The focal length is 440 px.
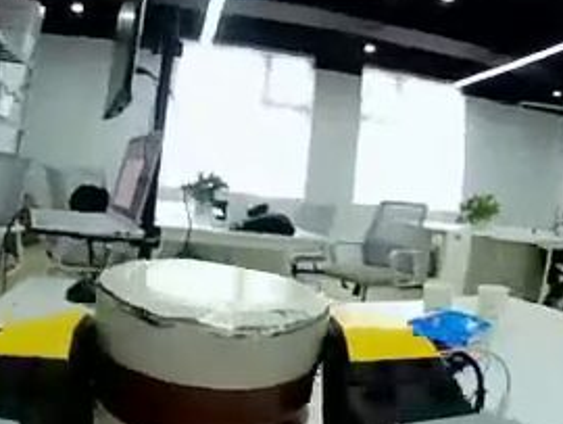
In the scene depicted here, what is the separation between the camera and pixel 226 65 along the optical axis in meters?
4.690

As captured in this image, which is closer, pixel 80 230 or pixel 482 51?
pixel 80 230

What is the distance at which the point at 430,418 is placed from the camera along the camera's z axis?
0.072 meters

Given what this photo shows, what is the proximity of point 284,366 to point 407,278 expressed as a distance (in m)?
2.809

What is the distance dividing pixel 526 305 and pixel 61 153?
4304mm

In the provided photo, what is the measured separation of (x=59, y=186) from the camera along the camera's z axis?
2.298 meters

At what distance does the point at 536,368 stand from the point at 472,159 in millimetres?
5121

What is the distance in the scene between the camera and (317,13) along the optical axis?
4.007m

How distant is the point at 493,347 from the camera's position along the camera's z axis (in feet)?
2.369

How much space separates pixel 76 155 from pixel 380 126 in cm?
345.5

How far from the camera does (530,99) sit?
5.404m

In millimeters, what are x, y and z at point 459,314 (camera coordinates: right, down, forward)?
(308, 183, 701)

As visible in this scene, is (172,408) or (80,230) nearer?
(172,408)

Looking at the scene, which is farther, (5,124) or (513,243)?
(513,243)

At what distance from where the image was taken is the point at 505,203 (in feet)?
17.183

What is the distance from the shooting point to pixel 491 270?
11.642 feet

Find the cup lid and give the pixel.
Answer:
(211,316)

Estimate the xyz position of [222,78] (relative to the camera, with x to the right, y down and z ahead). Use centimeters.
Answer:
(-64.2, -147.2, 467.4)
